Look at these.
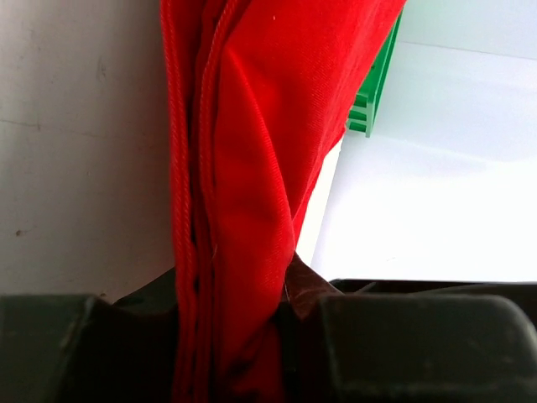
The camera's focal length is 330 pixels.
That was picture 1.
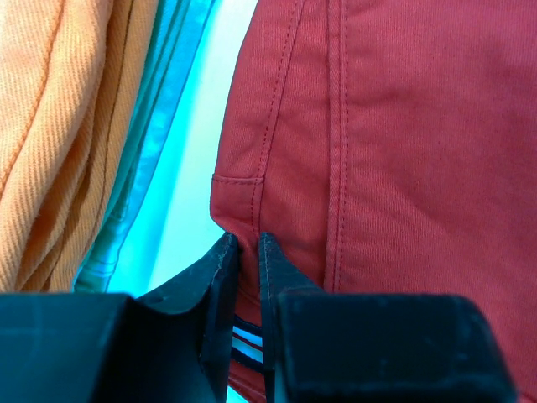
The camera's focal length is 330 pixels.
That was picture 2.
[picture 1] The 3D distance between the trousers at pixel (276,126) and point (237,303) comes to 49 mm.
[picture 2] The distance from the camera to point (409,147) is 130 mm.
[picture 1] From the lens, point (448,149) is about 798 mm away.
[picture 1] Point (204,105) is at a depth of 82 mm.
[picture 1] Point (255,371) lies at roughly 79 mm from the camera.
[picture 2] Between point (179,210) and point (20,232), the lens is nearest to point (20,232).
